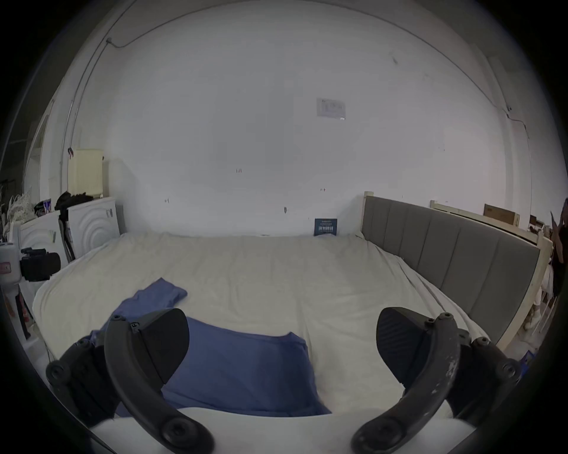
between the spot at pixel (x=286, y=280) and the spot at pixel (x=342, y=84) which is further from camera
the spot at pixel (x=342, y=84)
the spot at pixel (x=385, y=316) or the spot at pixel (x=416, y=181) nearer to camera
the spot at pixel (x=385, y=316)
Along the viewing direction, how far away is the spot at pixel (x=218, y=207)? Give it in millimetres.
around 1188 millimetres
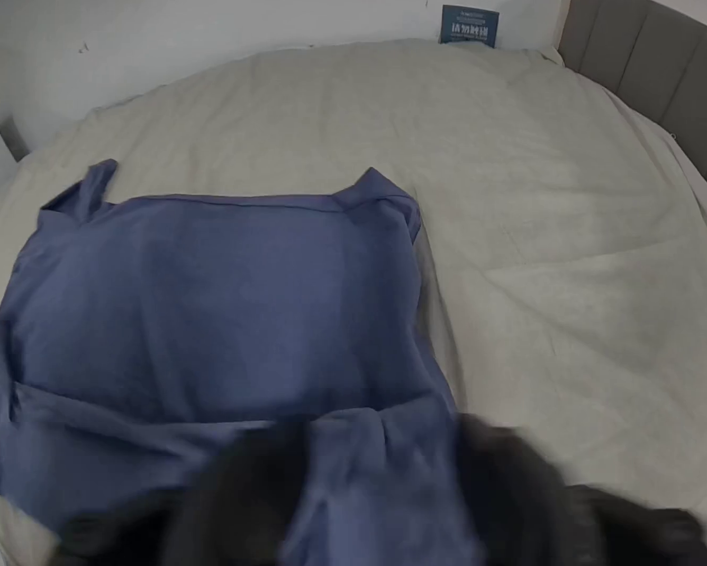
between the spot at pixel (x=181, y=237) and the spot at pixel (x=296, y=362) which is further from camera
the spot at pixel (x=181, y=237)
the spot at pixel (x=593, y=128) or the spot at pixel (x=247, y=388) nearer to camera
the spot at pixel (x=247, y=388)
Along the viewing direction, how far away is the spot at pixel (x=632, y=266)? Give it in millimetres.
around 202 millimetres
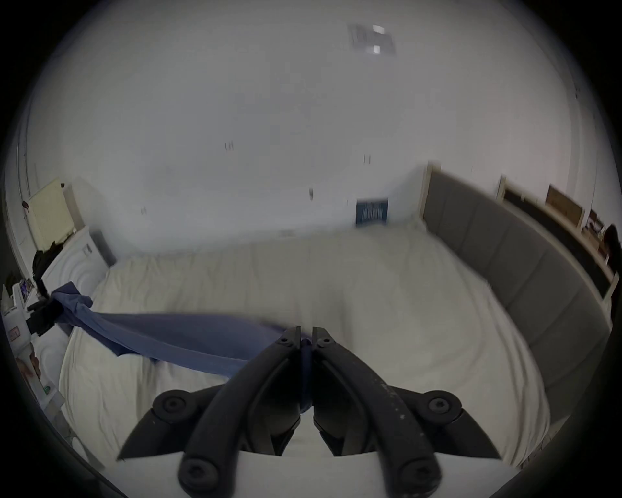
between the spot at pixel (x=455, y=343) and the spot at pixel (x=380, y=263) which is further from camera
the spot at pixel (x=380, y=263)
the spot at pixel (x=453, y=283) or the spot at pixel (x=280, y=160) nearer to camera
the spot at pixel (x=453, y=283)
Along the viewing direction, how far away is the spot at pixel (x=266, y=276)? Give it in millimetres.
around 658 millimetres
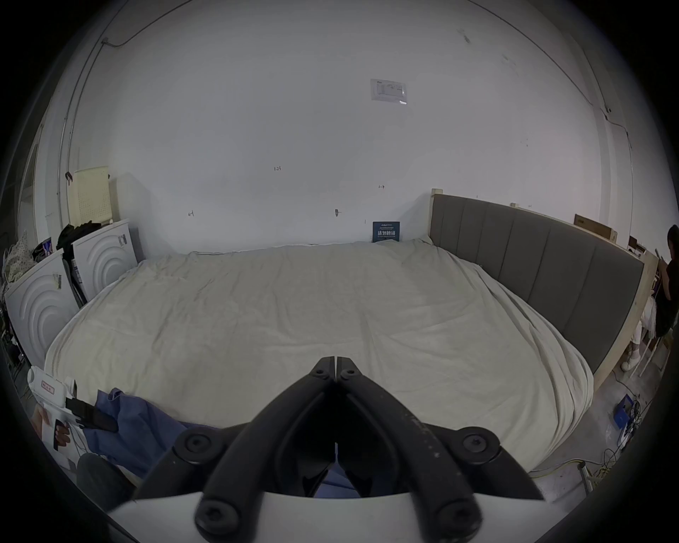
between the spot at pixel (x=352, y=197) and the spot at pixel (x=471, y=377) which is further from camera
the spot at pixel (x=352, y=197)
the spot at pixel (x=320, y=282) or the spot at pixel (x=473, y=184) nearer to camera
the spot at pixel (x=320, y=282)
Along the viewing direction, how far away is the spot at pixel (x=233, y=185)? Give it in millimetres.
around 1036 millimetres
